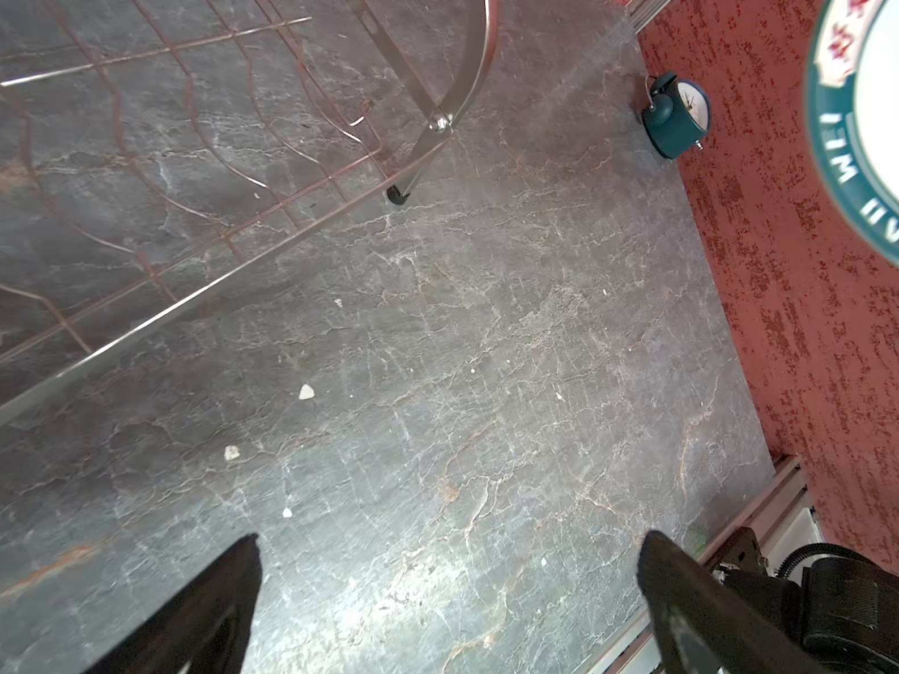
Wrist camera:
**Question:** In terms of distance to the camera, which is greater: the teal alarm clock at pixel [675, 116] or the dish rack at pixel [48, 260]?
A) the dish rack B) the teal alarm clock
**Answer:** B) the teal alarm clock

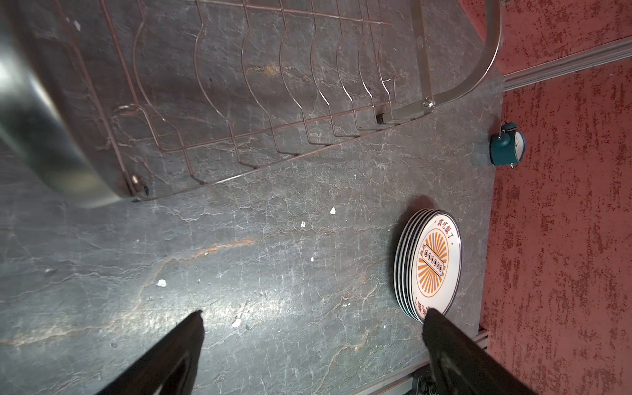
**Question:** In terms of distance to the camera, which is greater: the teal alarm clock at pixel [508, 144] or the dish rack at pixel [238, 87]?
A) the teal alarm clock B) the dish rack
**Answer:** A) the teal alarm clock

